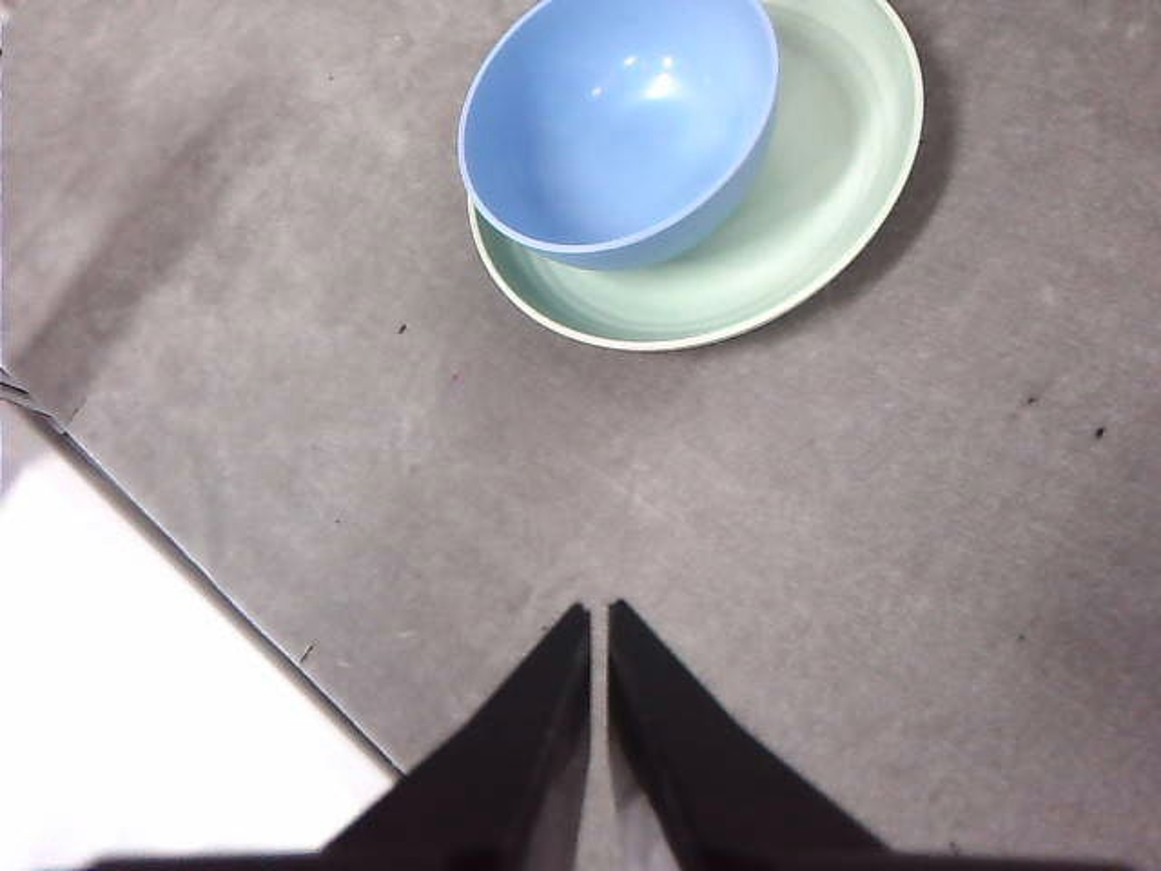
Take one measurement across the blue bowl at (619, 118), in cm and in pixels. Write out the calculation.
Physical size: about 13.0 cm
Edges: (459, 134), (768, 134)
Size in pixels = 768 - 459 = 309 px
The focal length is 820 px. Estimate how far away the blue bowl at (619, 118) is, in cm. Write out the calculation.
Depth = focal length * physical size / size in pixels = 820 * 13.0 / 309 = 34.5 cm
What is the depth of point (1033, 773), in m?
0.263
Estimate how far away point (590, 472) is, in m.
0.348
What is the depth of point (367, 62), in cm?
47.3
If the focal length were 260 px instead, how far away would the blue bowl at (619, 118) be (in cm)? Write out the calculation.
Depth = focal length * physical size / size in pixels = 260 * 13.0 / 309 = 10.9 cm
